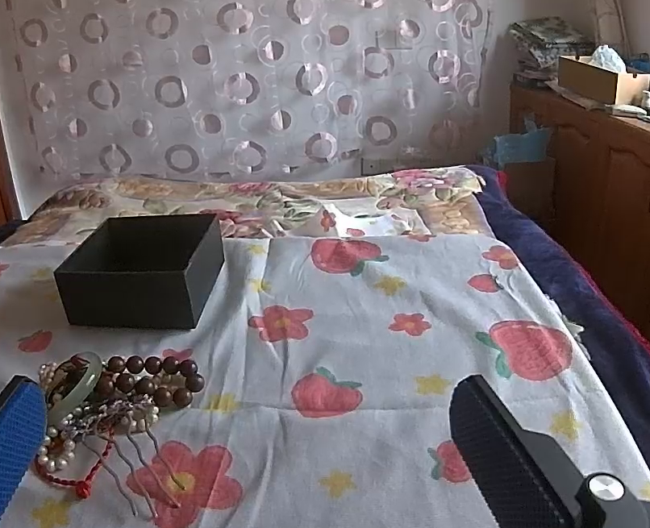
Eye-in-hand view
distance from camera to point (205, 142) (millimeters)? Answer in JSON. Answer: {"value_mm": 2217}
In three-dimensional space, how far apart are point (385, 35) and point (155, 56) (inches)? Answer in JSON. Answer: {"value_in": 41.1}
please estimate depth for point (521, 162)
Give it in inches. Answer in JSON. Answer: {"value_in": 74.0}
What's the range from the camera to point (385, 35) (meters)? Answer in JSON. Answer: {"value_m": 2.058}
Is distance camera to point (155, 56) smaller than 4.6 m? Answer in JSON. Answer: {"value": true}
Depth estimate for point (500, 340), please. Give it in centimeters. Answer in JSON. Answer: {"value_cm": 39.5}
